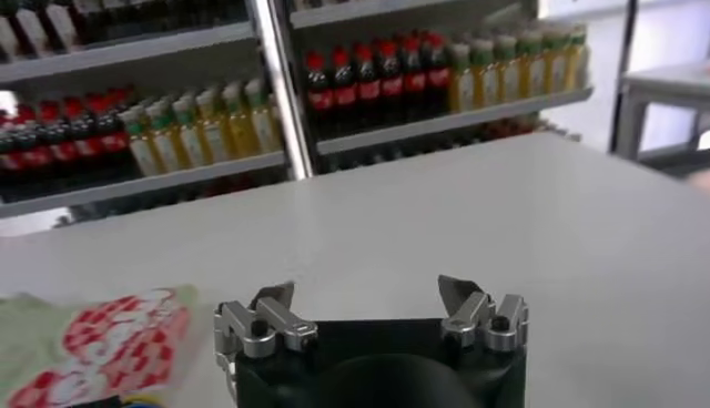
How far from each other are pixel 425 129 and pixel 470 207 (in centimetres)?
68.8

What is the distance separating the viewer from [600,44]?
1.628 metres

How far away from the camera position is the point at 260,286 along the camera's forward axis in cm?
39.9

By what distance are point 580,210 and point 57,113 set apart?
1310 mm

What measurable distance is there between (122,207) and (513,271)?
136.0 centimetres

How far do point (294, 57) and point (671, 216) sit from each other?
860 millimetres

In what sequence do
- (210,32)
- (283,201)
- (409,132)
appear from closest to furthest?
(283,201) < (210,32) < (409,132)

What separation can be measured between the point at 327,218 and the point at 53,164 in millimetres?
1004

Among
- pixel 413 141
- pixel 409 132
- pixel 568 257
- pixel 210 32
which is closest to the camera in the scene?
pixel 568 257

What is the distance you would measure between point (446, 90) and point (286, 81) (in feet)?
1.595

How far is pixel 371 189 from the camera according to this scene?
0.572 m

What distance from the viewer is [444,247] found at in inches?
16.09

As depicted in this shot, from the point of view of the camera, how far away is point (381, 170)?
63.2cm

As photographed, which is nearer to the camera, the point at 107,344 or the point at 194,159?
the point at 107,344

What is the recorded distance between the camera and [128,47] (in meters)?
0.948

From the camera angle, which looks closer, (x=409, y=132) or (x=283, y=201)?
(x=283, y=201)

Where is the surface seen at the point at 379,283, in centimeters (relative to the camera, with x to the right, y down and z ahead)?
(2.1, 7.5, 37.1)

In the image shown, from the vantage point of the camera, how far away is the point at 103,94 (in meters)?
1.145

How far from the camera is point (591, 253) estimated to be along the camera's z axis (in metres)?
0.357

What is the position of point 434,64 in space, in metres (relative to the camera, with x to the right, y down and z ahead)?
(0.218, -0.417, 1.068)

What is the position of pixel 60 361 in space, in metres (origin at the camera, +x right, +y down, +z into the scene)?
(-0.254, 0.131, 0.310)

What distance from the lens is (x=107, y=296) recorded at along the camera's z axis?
42.8 centimetres

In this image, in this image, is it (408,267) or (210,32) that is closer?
(408,267)
